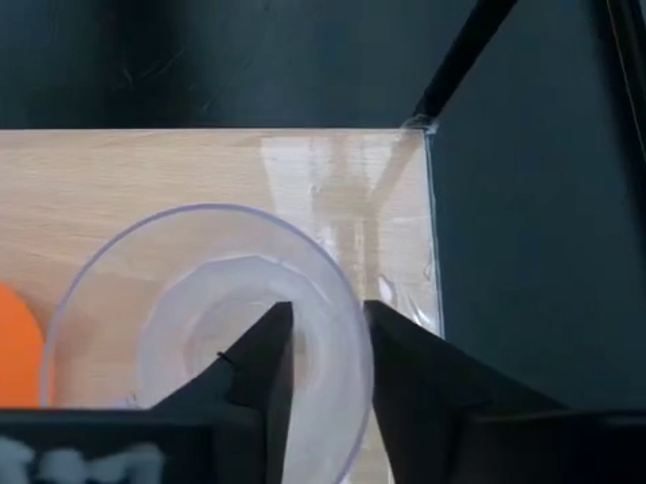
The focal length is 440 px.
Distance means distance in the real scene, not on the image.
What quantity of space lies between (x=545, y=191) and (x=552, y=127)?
1.51 inches

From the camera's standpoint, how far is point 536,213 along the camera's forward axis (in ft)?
0.782

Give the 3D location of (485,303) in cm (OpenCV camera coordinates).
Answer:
(8.1, 3.1, 22.6)

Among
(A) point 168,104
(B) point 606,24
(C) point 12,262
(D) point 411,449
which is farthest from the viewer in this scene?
(B) point 606,24

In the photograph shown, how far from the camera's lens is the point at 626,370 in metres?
0.224

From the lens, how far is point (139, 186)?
18.4 centimetres

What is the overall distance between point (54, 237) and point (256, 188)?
90 millimetres

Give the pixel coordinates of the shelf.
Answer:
(54, 175)

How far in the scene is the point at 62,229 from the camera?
0.583 feet

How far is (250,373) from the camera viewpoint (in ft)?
0.218

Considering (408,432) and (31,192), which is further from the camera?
(31,192)

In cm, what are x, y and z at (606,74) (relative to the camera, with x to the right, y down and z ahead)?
(15.9, -9.5, 26.0)

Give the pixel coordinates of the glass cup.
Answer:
[202,283]

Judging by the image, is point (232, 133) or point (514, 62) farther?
point (514, 62)

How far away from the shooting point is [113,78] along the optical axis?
0.779 feet

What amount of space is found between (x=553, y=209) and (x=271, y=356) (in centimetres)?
21.4

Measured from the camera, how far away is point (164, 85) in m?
0.238

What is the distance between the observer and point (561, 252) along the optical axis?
0.235 m

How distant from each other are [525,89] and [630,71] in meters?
0.061
